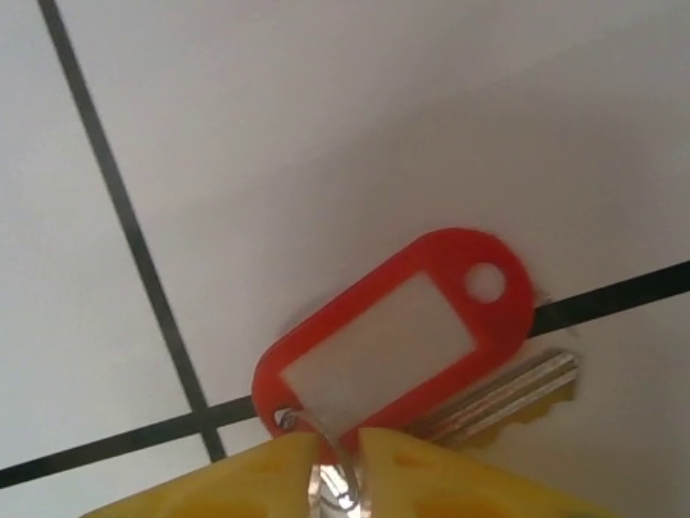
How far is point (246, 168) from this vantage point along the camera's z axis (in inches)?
3.97

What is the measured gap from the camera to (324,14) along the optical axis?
3.67 inches

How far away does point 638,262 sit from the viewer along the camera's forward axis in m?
0.085

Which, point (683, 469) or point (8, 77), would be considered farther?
point (8, 77)

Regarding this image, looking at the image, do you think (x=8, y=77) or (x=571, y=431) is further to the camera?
(x=8, y=77)

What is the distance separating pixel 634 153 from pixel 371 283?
0.138 ft

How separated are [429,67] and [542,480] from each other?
0.212 feet

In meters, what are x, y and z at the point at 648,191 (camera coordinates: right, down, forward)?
(0.042, -0.009, 0.083)

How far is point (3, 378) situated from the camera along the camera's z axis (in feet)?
0.408

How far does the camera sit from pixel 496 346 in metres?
0.091

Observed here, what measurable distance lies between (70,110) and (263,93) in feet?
0.130

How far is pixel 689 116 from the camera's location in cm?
8.1

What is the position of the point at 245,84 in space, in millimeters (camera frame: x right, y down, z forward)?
(-17, -29, 99)

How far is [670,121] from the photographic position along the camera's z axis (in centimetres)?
8.1

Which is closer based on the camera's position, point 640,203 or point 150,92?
point 640,203

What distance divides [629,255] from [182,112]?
75mm

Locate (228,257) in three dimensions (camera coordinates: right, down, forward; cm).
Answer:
(-2.0, 0.0, 10.4)

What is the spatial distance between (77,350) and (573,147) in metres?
0.097

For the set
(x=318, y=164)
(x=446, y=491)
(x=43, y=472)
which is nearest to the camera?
(x=446, y=491)

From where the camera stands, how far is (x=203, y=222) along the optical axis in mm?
105

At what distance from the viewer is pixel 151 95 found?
0.104 m

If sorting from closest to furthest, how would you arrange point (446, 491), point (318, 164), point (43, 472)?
point (446, 491) → point (318, 164) → point (43, 472)

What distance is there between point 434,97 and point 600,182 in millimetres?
27
